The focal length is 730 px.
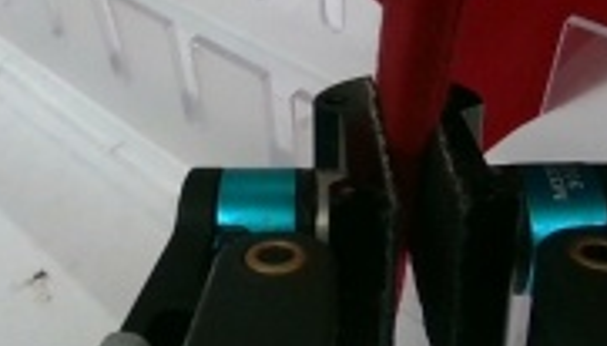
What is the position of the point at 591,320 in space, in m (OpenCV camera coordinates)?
(0.025, 0.013, 0.064)

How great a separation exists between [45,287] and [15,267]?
0.049 ft

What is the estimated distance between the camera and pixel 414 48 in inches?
3.35

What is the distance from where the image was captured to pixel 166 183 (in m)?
0.25

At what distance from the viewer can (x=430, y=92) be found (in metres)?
0.09

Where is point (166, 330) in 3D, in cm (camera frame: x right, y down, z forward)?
(-1.4, 1.6, 7.7)

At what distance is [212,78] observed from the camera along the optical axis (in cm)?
20.3

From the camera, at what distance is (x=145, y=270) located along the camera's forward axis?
231 millimetres

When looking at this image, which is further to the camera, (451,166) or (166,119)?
(166,119)

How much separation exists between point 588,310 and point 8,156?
0.819 feet

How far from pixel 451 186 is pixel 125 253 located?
0.555 ft

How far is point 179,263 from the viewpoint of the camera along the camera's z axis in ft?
0.27

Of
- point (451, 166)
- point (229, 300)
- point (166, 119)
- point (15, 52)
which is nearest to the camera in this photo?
point (229, 300)

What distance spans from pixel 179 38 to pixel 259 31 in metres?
0.10

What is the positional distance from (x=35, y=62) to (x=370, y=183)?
0.26 m

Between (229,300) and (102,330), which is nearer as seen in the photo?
(229,300)

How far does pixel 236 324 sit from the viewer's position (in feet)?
0.21

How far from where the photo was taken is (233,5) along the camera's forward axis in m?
0.30

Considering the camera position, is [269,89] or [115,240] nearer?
[269,89]

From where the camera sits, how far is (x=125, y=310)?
22.1 centimetres

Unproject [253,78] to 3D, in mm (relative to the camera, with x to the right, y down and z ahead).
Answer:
(-13, -24, 187)

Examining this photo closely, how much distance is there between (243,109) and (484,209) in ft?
0.42

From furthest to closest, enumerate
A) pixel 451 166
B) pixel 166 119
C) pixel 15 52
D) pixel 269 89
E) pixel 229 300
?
pixel 15 52, pixel 166 119, pixel 269 89, pixel 451 166, pixel 229 300
